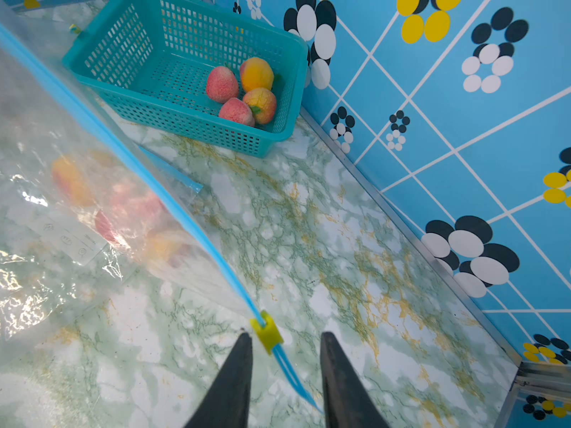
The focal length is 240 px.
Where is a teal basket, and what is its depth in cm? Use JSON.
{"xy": [149, 49], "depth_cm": 50.5}
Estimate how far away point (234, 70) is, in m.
0.55
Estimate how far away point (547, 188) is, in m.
0.31
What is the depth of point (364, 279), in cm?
43.4
